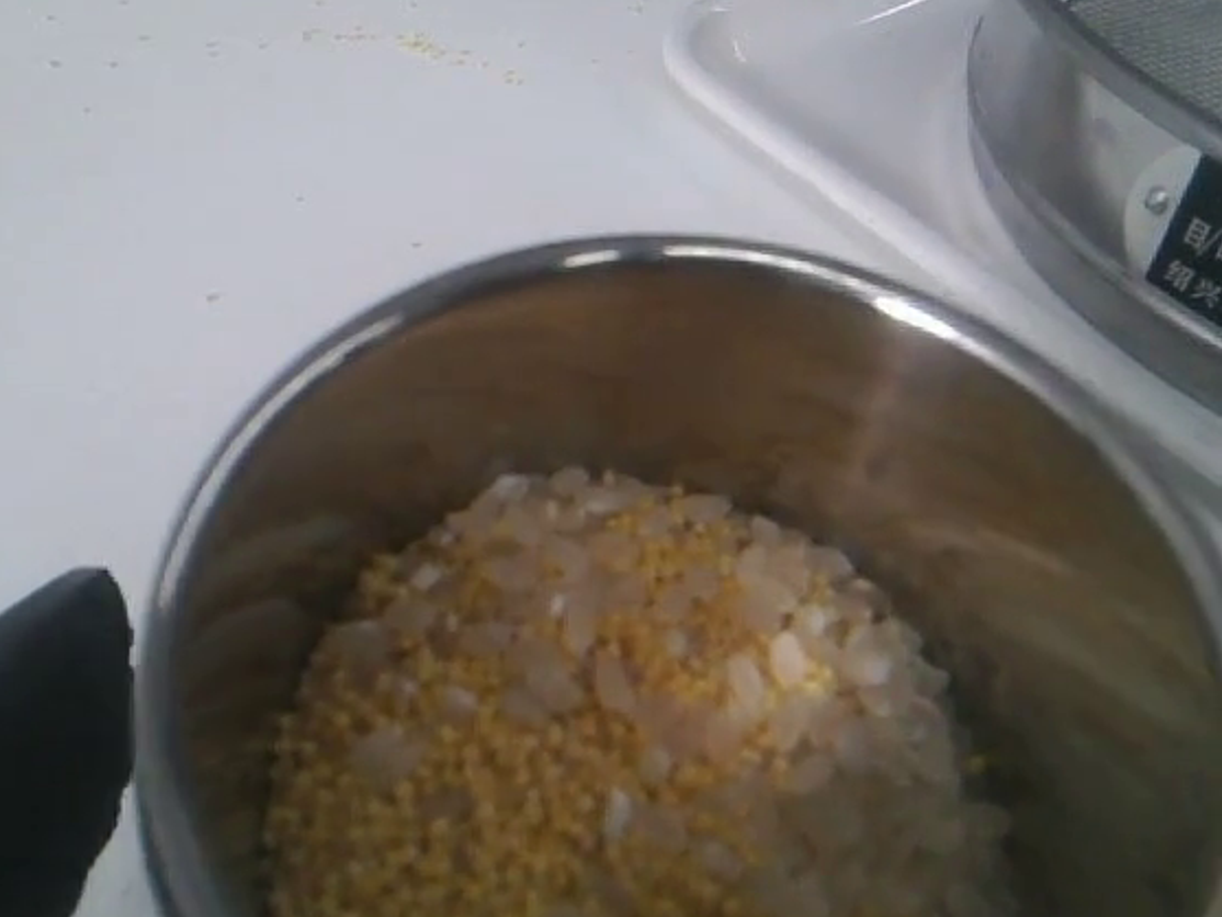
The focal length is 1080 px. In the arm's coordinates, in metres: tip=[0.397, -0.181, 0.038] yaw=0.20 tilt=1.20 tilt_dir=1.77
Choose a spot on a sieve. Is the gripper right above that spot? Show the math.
Sieve: pixel (1095, 172)
Going straight down, the gripper lands at: (533, 640)
Gap right in the image ≈ 0.093 m
Gap up in the image ≈ 0.085 m
Image right, in the arm's axes = (cos(yaw), sin(yaw)) = (cos(0.20), sin(0.20)) = (0.980, 0.199)
Image up, in the arm's axes = (-sin(yaw), cos(yaw)) = (-0.199, 0.980)
Move = gap right × image right + gap up × image up = 0.093 × (0.980, 0.199) + 0.085 × (-0.199, 0.980) = (0.074, 0.102) m
New position = tip + move = (0.397, -0.181) + (0.074, 0.102) = (0.471, -0.079) m
Length of the move = √(0.074² + 0.102²) = 0.126 m
Lined up (within 0.02 m)? 0.126 ≥ 0.02, so no
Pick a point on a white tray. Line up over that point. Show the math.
White tray: pixel (865, 38)
Going straight down, the gripper lands at: (533, 640)
Gap right in the image ≈ 0.083 m
Gap up in the image ≈ 0.184 m
Image right, in the arm's axes = (cos(yaw), sin(yaw)) = (cos(0.20), sin(0.20)) = (0.980, 0.199)
Image up, in the arm's axes = (-sin(yaw), cos(yaw)) = (-0.199, 0.980)
Move = gap right × image right + gap up × image up = 0.083 × (0.980, 0.199) + 0.184 × (-0.199, 0.980) = (0.045, 0.197) m
New position = tip + move = (0.397, -0.181) + (0.045, 0.197) = (0.442, 0.016) m
Length of the move = √(0.045² + 0.197²) = 0.202 m
Already lined up (within 0.02 m)? 0.202 ≥ 0.02, so no
